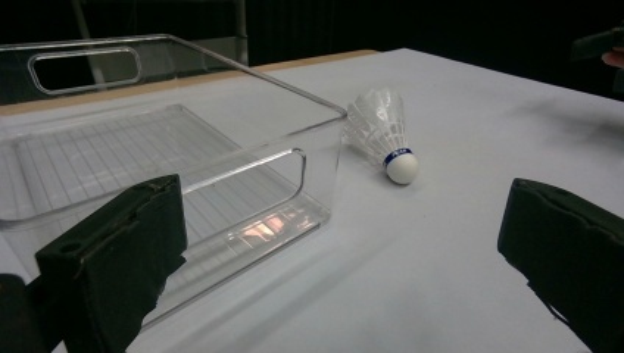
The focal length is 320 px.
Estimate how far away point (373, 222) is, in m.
0.220
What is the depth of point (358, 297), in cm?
17.1
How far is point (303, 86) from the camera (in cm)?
43.0
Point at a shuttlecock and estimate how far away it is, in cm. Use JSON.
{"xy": [376, 119], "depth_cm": 27.4}
